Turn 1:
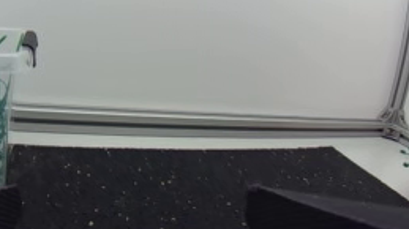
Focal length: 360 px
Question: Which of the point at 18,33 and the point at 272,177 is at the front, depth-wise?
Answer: The point at 18,33.

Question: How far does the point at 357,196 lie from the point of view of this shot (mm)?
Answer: 523 mm.

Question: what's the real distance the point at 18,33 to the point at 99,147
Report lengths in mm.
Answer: 222 mm.

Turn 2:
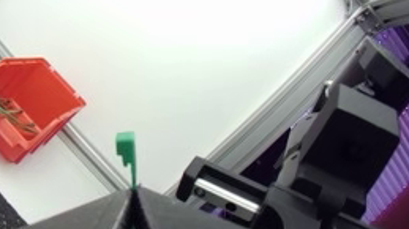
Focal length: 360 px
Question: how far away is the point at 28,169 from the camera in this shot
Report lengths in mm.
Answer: 586 mm.

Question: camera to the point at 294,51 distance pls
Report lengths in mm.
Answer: 842 mm.

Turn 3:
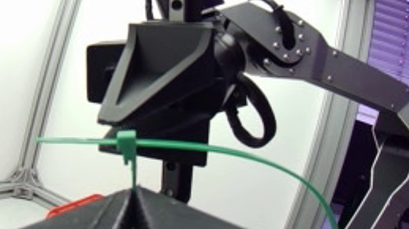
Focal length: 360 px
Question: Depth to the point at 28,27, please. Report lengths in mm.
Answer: 809 mm.

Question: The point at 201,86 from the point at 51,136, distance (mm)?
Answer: 850 mm.

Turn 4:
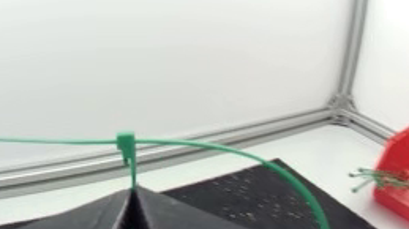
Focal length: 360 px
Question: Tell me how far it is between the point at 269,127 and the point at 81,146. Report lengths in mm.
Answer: 427 mm.

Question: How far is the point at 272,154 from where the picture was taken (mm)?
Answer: 776 mm.

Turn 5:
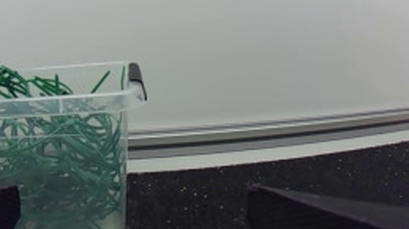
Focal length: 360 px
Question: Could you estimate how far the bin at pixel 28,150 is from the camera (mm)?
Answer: 308 mm.

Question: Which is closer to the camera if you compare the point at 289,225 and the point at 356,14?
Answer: The point at 289,225.

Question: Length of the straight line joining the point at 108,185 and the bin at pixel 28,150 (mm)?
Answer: 85 mm.

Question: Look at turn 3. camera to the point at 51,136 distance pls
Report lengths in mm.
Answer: 918 mm.

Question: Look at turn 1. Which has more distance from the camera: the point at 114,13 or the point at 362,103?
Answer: The point at 362,103.

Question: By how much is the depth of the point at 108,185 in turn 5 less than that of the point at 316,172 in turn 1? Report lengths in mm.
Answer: 246 mm.

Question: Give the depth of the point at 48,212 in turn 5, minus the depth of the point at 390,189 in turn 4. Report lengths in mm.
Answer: -231 mm.

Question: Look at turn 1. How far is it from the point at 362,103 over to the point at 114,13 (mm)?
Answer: 697 mm.

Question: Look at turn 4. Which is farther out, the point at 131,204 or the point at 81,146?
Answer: The point at 81,146.

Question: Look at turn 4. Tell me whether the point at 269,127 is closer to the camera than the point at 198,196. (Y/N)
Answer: N.

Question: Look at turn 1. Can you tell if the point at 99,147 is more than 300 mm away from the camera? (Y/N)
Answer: Y.

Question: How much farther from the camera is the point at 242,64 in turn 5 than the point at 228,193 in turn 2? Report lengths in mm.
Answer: 437 mm.

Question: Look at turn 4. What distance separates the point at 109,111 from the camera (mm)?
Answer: 613 mm.

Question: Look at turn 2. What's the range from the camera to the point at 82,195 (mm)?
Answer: 694 mm.

